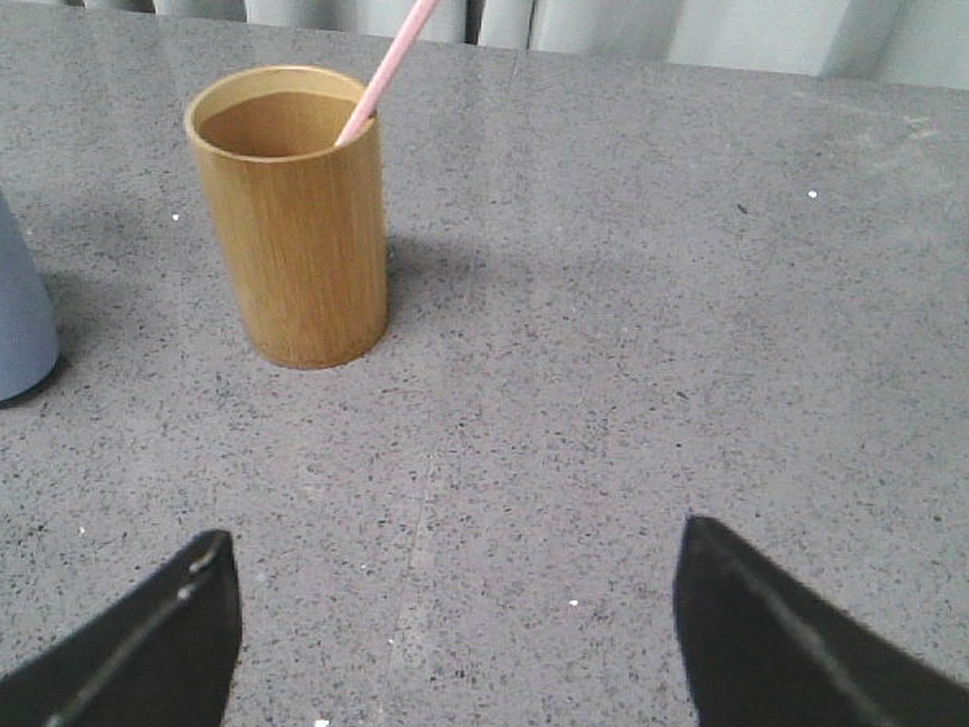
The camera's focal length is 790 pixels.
I need the approach-axis distance from the fingertips to the bamboo cylinder. Measure in centimeters.
Answer: ~23.8 centimeters.
In the tool frame, what's the up-or-down component of the offset to the bamboo cylinder from the tool axis, in centimeters?
Answer: Up by 1.9 centimeters.
Does the bamboo cylinder sit on the left-hand side of the gripper in this picture? Reply YES or NO.
Answer: YES.
